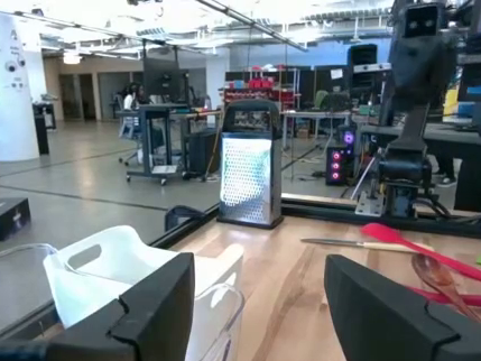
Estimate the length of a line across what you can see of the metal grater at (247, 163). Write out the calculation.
Actual span ≈ 11.4 cm
Edge pixels: (219, 163), (280, 164)
Apparent span = sqrt((280 - 219)^2 + (164 - 163)^2) = 61 px
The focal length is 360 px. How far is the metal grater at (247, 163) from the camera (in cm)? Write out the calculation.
Distance = focal length * actual span / apparent span = 360 * 11.4 / 61 = 67.3 cm
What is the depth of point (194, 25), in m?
4.704
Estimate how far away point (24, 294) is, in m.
1.839
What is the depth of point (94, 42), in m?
4.900
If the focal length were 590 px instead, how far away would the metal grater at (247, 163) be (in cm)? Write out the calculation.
Distance = focal length * actual span / apparent span = 590 * 11.4 / 61 = 110.3 cm
